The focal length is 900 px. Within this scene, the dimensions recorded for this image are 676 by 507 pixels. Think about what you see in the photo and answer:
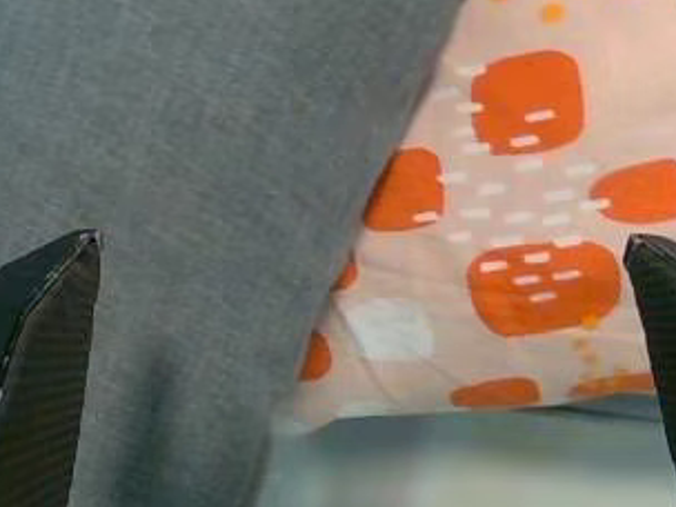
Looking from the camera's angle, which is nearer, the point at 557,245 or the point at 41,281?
the point at 41,281

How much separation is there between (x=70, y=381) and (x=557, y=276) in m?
0.20

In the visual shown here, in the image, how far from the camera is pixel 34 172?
0.617ft

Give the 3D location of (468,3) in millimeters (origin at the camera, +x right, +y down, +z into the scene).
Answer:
(40, -77, 274)

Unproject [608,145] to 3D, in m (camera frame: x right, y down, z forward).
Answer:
(0.079, -0.032, 0.266)

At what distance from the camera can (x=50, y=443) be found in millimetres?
92

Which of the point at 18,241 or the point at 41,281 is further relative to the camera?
the point at 18,241

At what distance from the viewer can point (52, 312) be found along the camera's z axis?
0.09 m

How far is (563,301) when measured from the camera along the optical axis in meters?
0.28

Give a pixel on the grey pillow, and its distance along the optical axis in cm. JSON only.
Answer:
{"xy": [141, 45], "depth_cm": 18.5}

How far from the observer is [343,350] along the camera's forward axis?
29.7 cm

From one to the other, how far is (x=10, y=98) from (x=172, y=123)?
0.118ft

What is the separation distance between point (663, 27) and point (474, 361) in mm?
116

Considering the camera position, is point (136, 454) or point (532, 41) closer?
point (136, 454)

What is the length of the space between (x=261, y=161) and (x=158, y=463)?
67 millimetres

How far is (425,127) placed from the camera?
0.28 m

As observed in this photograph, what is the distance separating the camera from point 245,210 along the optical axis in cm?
19.3

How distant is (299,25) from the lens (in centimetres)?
18.9
